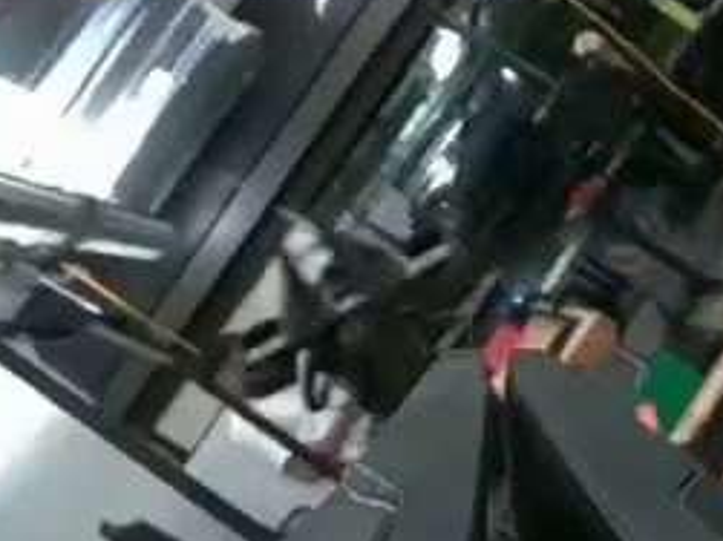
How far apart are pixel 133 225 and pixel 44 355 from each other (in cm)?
197.6

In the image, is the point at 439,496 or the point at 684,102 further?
the point at 684,102

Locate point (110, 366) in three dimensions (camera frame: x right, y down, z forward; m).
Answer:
(-0.707, 0.272, 2.728)

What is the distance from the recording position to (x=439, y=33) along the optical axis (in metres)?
4.293

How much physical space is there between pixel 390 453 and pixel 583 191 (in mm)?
4322

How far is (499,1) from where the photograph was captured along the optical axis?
167.32 inches

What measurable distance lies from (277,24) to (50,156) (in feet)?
3.854

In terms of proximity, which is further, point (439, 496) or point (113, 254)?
point (113, 254)

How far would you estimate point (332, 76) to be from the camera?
14.176ft

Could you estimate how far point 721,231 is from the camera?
13.852ft

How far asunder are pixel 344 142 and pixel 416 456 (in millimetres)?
4346

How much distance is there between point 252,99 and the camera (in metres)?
4.389

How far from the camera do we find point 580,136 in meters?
4.269

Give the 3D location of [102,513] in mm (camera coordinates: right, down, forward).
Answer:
(-1090, 1028, 4078)

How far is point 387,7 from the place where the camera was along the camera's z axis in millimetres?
4257

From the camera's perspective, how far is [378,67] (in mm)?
4316

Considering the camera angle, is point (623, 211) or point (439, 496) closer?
point (439, 496)

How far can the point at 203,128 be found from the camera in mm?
4423

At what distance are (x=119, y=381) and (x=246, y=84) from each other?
2052 millimetres

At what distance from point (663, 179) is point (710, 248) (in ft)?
1.258

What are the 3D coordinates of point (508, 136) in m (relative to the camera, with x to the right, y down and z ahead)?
(0.686, -0.623, 4.305)
